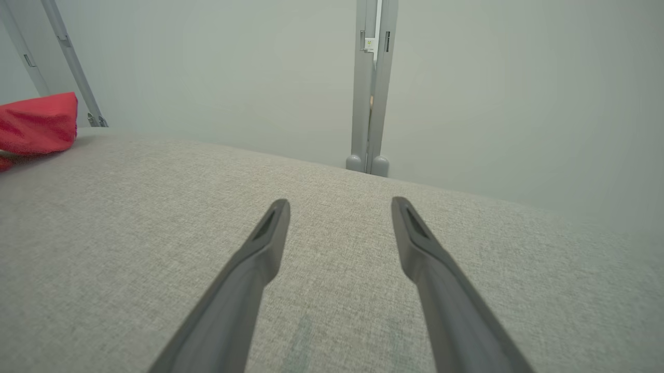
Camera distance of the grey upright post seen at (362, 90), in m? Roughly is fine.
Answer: 0.55m
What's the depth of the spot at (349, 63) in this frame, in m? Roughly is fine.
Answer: 0.53m
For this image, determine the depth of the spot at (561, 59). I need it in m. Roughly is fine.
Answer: 0.40m
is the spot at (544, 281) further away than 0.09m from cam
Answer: Yes
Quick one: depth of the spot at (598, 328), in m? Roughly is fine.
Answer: 0.14m
